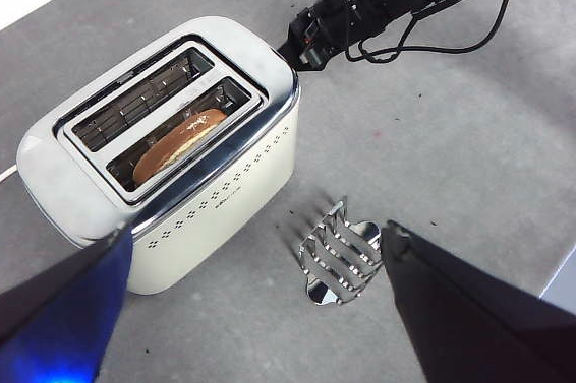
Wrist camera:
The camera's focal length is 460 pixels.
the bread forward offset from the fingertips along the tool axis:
268 mm.
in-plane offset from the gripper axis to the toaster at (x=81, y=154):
Left 150 mm, down 74 mm.
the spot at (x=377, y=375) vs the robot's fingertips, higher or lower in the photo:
Lower.
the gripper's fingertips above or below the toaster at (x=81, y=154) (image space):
Below.
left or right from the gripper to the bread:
Left.
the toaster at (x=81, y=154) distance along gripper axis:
252 mm.
